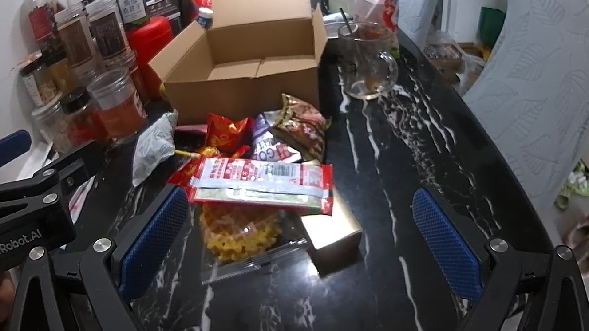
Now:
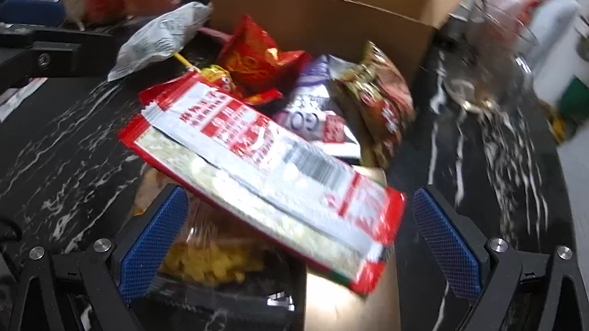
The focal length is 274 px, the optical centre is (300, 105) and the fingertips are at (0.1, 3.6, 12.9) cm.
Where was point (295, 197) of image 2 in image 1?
[278, 186]
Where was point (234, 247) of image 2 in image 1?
[263, 224]
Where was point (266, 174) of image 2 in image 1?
[261, 182]
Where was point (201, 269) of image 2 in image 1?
[254, 243]
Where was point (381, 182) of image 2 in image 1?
[316, 164]
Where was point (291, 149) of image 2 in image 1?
[266, 168]
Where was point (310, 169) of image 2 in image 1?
[279, 172]
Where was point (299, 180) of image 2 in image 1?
[276, 179]
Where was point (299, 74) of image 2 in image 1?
[252, 131]
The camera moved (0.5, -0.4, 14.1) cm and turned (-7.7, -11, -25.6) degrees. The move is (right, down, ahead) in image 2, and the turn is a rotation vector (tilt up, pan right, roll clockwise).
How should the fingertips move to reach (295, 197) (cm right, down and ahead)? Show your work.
Same point in image 1: (278, 186)
Lens distortion: small
Without the rotation = (278, 186) rotated by (7.7, 11, 25.6) degrees = (305, 143)
Shift in y = 143 - 197 = -54 px
Pixels from centre = 143 - 105 = 38 px
Depth = (focal length * move down - pixels from centre * move ahead) / shift = (274 * (-0.4) - 38 * 14.1) / (-54) = (-109.6 - 535.8) / (-54) = -645.4 / (-54) = 12.0 cm
Right of the camera: about -0.2 cm
Down from the camera: about 4.2 cm
Offset = (right, down, depth) - fingertips = (-0.2, 4.2, 12.0) - (0.1, 3.6, 12.9) = (-0.3, 0.6, -0.9) cm
Would the fingertips close on that exact spot? yes
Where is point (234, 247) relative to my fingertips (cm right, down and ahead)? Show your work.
Same point in image 1: (263, 224)
Lens distortion: significant, but it mostly cancels in the depth
Without the rotation = (263, 224) rotated by (7.7, 11, 25.6) degrees = (278, 167)
Shift in y = 167 - 247 = -80 px
Pixels from centre = 167 - 105 = 62 px
Depth = (focal length * move down - pixels from centre * move ahead) / shift = (274 * (-0.4) - 62 * 14.1) / (-80) = (-109.6 - 874.2) / (-80) = -983.8 / (-80) = 12.3 cm
Right of the camera: about -3.4 cm
Down from the camera: about 7.2 cm
Offset = (right, down, depth) - fingertips = (-3.4, 7.2, 12.3) - (0.1, 3.6, 12.9) = (-3.5, 3.6, -0.6) cm
Would the fingertips close on that exact spot? no
